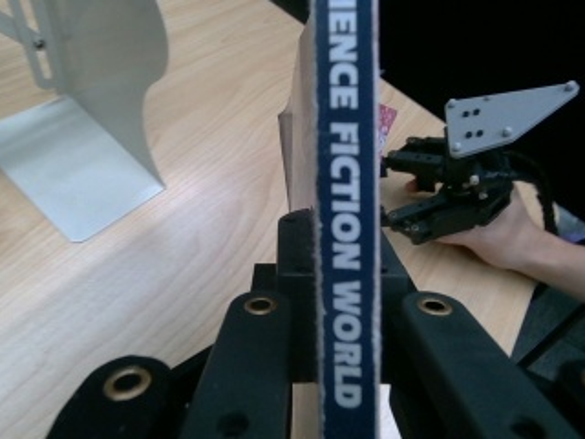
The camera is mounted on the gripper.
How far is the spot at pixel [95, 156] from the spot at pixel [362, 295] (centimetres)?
33.5 cm.

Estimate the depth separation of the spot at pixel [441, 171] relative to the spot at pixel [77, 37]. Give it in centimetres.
5.1 cm.

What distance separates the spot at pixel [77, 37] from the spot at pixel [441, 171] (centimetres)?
30.3 cm.

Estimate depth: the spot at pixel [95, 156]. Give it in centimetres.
33.1 cm.

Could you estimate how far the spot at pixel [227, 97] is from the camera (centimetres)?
41.3 cm.

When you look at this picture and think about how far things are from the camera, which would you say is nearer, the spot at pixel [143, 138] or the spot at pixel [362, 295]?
The spot at pixel [362, 295].

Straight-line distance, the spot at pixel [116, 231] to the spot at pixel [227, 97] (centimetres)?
18.8 cm.

